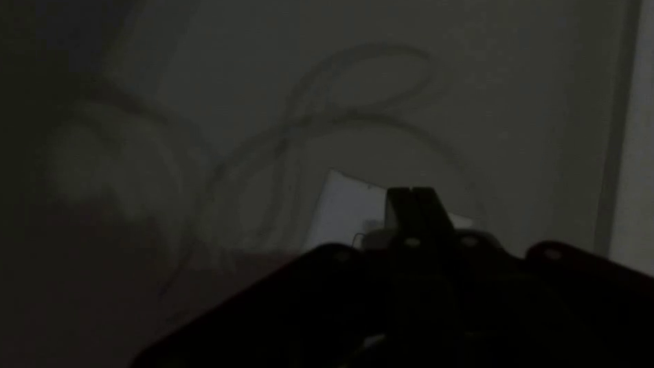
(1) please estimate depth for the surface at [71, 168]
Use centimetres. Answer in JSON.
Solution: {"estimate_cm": 26.2}
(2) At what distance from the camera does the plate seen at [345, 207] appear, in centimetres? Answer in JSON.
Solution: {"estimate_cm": 26.1}
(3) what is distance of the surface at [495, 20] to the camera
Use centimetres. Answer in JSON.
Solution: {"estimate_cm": 29.8}
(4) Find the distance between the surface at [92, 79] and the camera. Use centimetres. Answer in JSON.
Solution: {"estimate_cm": 27.7}
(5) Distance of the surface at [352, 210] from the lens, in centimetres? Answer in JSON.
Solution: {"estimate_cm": 26.0}
